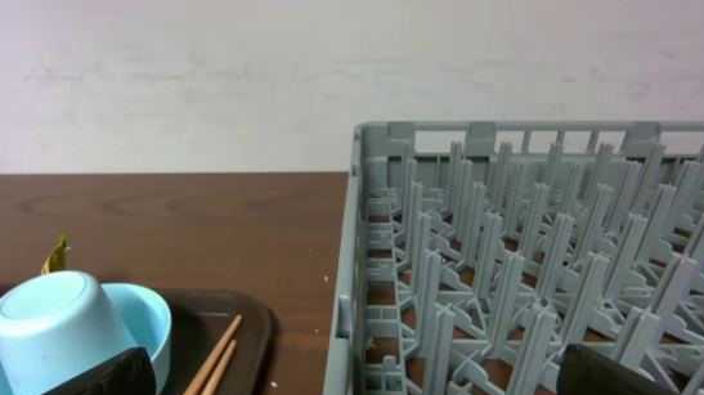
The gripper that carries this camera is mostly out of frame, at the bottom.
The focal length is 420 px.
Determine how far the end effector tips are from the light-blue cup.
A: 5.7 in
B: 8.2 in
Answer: B: 8.2 in
